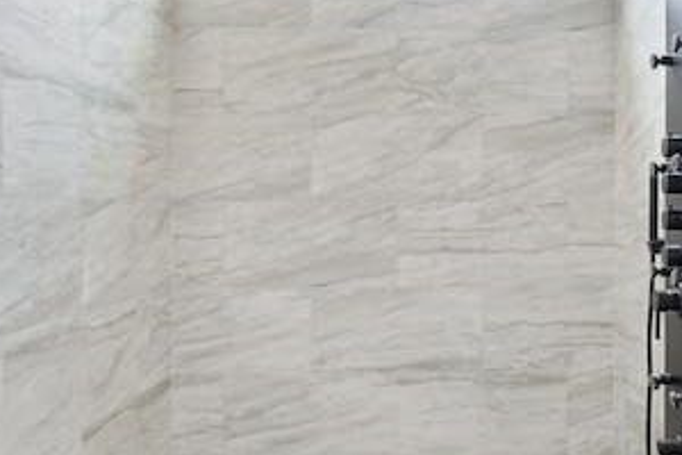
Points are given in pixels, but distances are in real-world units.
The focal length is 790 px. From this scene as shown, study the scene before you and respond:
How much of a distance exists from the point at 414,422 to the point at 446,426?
10 centimetres

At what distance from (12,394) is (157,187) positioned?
909mm

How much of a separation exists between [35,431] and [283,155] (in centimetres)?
111

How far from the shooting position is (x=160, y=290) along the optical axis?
255 centimetres

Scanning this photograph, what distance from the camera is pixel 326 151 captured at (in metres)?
2.58

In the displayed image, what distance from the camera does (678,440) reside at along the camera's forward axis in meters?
1.51

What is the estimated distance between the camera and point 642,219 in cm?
210

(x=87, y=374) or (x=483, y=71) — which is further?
(x=483, y=71)

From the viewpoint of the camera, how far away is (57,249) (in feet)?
6.41

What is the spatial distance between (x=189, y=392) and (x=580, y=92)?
159 centimetres

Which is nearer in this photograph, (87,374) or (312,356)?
(87,374)

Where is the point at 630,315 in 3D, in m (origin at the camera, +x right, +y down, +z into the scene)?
(0.86, 0.26, 2.25)

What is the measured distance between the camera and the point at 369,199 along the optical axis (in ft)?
8.42

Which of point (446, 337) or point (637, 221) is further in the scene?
point (446, 337)

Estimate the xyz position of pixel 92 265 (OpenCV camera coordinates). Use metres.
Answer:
(-0.61, 0.09, 2.12)

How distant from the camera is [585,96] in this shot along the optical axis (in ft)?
8.12

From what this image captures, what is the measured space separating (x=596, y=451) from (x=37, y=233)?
177cm

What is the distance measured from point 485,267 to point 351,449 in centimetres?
73

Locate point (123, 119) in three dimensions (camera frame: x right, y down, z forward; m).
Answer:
(-0.58, -0.30, 2.30)

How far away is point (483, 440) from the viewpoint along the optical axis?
8.34 feet

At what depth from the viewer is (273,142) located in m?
2.60
